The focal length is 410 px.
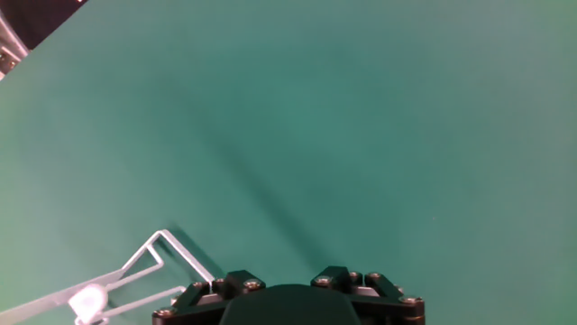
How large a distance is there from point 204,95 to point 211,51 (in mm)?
48

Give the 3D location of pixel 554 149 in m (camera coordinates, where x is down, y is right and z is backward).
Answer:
(-0.018, 0.249, -0.388)

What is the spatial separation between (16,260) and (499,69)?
0.55 m

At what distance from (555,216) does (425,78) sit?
0.18 metres

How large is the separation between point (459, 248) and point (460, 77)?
16.7 cm

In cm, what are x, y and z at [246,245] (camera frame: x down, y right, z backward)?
(7.9, -4.7, -42.0)

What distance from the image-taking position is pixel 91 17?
0.45 meters

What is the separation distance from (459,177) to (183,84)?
29.7cm

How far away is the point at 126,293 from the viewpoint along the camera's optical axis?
0.43 metres

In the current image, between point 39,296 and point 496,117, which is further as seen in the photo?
point 39,296

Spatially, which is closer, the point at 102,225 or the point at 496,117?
the point at 496,117

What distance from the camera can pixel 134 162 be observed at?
0.44 meters

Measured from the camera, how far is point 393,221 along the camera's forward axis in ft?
1.32

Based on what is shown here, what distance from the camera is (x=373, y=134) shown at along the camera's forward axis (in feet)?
1.34

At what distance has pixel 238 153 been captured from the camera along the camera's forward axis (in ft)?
1.39

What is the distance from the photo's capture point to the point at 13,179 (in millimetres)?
453

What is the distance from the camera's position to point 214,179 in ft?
1.40

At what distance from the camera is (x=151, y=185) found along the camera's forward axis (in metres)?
0.43

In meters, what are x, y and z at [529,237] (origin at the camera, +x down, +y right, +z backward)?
(0.066, 0.225, -0.388)

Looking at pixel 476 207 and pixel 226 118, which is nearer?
pixel 476 207

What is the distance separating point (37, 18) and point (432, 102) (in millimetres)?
438
